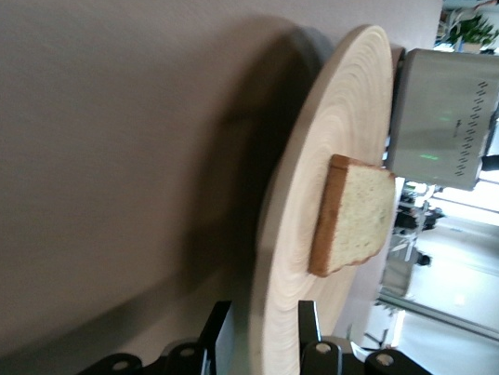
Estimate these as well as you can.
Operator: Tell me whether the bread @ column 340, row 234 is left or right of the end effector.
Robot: Right
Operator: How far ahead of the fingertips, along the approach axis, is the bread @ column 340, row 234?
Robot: 16.4cm
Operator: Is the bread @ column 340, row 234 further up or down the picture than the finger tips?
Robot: Up
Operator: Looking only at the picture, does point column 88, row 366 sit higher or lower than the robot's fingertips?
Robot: Lower
